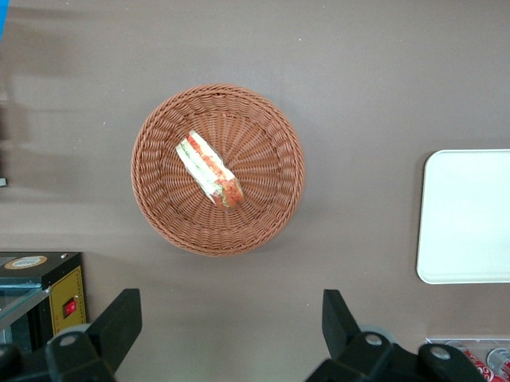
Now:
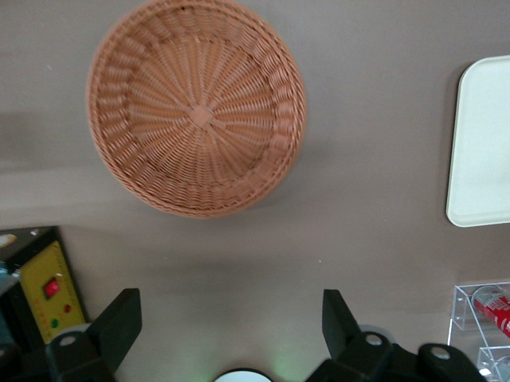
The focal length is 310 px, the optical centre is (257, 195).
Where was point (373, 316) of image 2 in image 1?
hidden
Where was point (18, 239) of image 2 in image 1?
[49, 261]
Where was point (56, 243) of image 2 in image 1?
[79, 267]
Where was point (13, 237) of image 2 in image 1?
[45, 258]
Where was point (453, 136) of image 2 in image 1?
[422, 207]
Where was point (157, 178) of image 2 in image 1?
[176, 219]
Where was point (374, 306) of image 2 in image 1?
hidden
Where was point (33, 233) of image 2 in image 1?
[62, 257]
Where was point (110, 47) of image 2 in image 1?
[159, 115]
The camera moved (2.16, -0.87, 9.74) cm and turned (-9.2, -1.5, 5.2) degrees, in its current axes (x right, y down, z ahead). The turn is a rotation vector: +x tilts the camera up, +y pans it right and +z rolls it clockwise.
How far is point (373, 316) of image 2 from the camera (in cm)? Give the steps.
In image 1: hidden, so can't triangulate
Estimated depth ≈ 59.7 cm
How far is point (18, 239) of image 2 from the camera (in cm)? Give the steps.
In image 1: (49, 261)
Lens distortion: small
Corrected for the turn = (49, 261) rotated by (9.2, 1.5, -5.2) degrees = (70, 227)
Shift in x = 70 - 18 = 52 px
Pixels from centre = 70 - 257 = -187 px
Depth = (focal length · move right - pixels from centre · move ahead) / shift = (310 · 2.16 - (-187) · 9.74) / 52 = (669.6 - (-1821.38)) / 52 = 2490.98 / 52 = 47.9 cm
